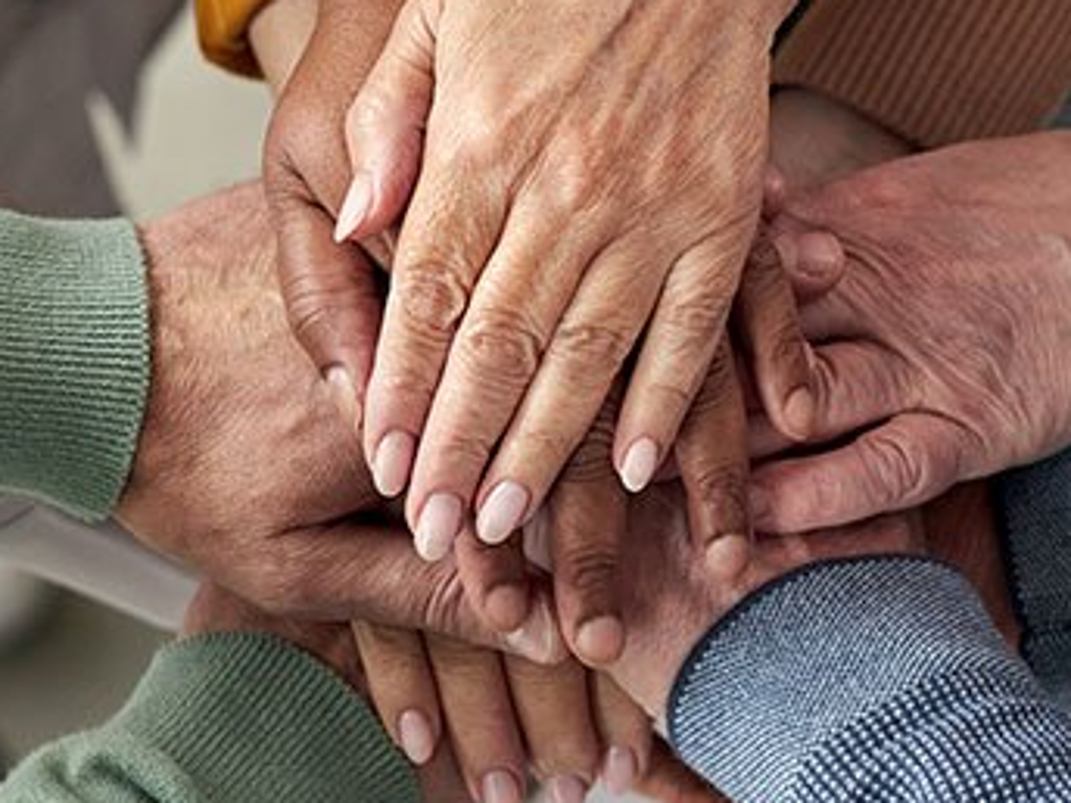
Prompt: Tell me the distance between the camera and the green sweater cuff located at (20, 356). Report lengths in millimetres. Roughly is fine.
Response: about 915 millimeters

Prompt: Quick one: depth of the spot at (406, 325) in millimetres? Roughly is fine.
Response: about 920 millimeters

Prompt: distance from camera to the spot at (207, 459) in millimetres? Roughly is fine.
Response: about 956 millimeters

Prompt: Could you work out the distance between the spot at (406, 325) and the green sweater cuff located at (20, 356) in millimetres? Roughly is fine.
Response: about 99 millimeters

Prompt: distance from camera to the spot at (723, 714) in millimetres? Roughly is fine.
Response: about 941 millimeters

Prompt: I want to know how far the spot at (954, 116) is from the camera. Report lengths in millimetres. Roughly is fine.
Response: about 1031 millimeters

